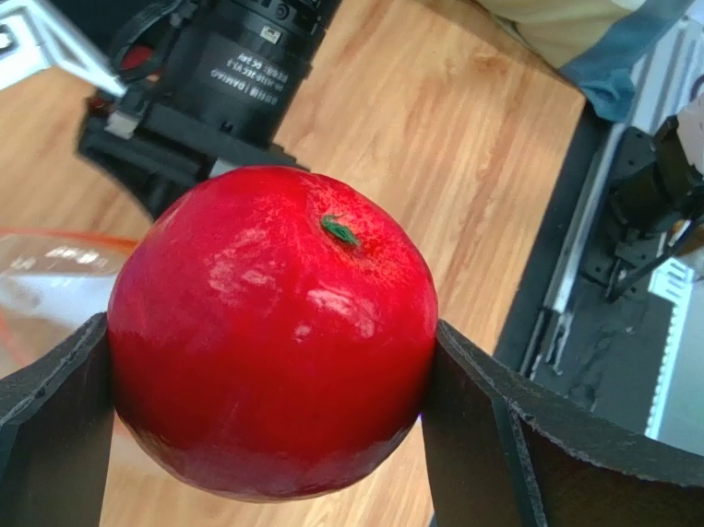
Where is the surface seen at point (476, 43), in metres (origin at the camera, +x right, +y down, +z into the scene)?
(0.135, -0.245, 0.683)

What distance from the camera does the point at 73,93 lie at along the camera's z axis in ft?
1.706

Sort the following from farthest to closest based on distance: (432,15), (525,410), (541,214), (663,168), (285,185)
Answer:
(432,15) > (541,214) > (663,168) > (285,185) > (525,410)

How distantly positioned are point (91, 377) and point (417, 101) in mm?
567

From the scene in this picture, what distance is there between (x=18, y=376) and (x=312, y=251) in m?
0.057

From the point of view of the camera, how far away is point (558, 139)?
67.1 cm

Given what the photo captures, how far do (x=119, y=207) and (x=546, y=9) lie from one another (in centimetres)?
47.2

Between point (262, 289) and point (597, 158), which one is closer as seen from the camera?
point (262, 289)

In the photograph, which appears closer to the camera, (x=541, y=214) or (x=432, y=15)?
(x=541, y=214)

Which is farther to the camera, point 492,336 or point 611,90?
point 611,90

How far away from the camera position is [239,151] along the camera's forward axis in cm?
23.2

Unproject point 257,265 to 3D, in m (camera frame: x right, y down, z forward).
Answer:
(-0.018, 0.000, 0.111)

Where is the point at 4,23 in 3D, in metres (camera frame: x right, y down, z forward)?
(-0.123, -0.086, 0.197)

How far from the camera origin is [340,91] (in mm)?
608

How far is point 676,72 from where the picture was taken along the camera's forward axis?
75.4 cm

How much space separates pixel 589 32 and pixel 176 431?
25.68 inches

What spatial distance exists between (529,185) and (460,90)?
124mm

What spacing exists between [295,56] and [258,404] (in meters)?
0.168

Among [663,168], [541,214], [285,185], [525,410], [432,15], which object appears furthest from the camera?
[432,15]

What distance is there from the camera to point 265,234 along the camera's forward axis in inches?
4.46

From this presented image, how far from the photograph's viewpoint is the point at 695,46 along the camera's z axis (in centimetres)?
77.9

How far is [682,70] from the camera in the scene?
759 millimetres

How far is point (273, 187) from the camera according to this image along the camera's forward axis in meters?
0.121
